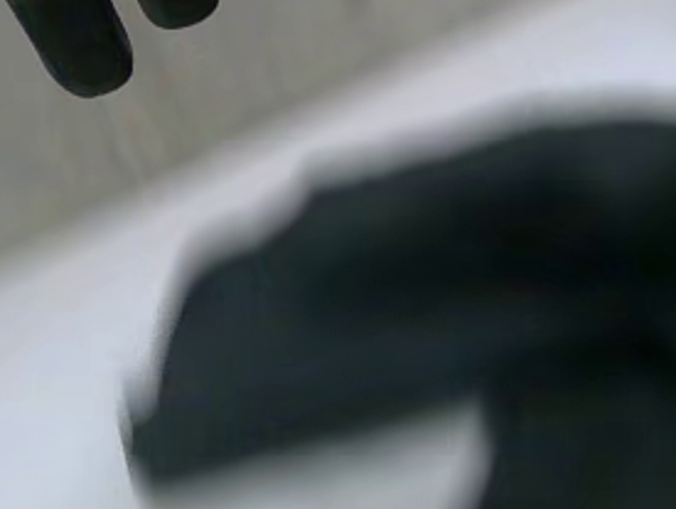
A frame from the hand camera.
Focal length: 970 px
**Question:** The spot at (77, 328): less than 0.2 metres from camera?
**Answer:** No

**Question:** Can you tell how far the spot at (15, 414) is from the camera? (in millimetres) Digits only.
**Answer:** 458

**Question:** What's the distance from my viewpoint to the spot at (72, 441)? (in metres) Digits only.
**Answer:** 0.411

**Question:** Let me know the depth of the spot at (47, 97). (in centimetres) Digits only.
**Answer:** 67.6

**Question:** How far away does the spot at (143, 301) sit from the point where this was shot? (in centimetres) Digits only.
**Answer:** 52.8

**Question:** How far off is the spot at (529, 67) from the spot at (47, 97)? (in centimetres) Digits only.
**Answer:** 32.8

